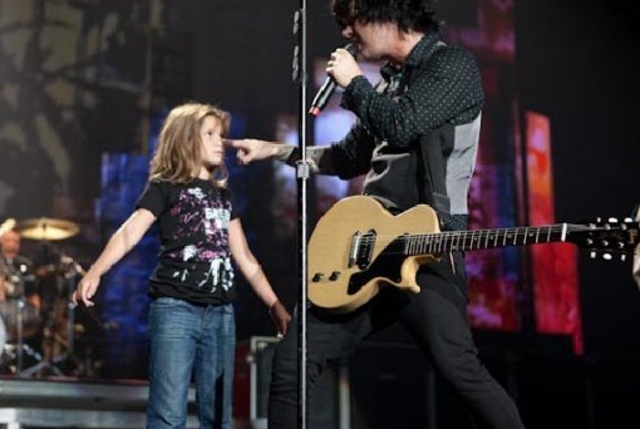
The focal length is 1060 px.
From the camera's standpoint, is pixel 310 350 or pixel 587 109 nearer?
pixel 310 350

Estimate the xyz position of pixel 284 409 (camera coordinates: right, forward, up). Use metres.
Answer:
(-0.11, 3.39, -0.62)

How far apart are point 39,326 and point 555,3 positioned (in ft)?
16.1

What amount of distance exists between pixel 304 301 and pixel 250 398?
354cm

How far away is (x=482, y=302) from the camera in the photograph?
8447mm

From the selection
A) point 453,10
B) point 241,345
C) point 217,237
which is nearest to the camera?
point 217,237

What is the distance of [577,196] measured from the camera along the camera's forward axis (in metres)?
7.93

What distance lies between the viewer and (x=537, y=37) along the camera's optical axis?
809 centimetres

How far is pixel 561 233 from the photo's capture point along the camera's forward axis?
319 centimetres

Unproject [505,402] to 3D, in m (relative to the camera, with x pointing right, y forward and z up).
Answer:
(0.57, 3.25, -0.57)

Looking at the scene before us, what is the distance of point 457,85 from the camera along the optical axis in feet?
11.3

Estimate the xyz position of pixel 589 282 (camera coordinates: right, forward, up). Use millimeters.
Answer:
(2123, 8347, -539)

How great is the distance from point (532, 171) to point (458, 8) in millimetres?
1439

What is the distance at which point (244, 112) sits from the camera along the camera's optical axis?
26.9 feet

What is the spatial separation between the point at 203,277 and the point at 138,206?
384 mm

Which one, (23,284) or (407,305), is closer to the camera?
(407,305)

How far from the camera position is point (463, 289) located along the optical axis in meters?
3.49

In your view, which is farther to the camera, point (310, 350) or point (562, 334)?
point (562, 334)

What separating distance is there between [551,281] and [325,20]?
418 centimetres

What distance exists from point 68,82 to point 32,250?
158 cm

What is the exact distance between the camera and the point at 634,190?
25.0ft

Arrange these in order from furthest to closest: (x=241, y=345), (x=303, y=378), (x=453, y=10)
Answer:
(x=453, y=10) → (x=241, y=345) → (x=303, y=378)

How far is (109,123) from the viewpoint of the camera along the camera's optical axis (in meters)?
9.19
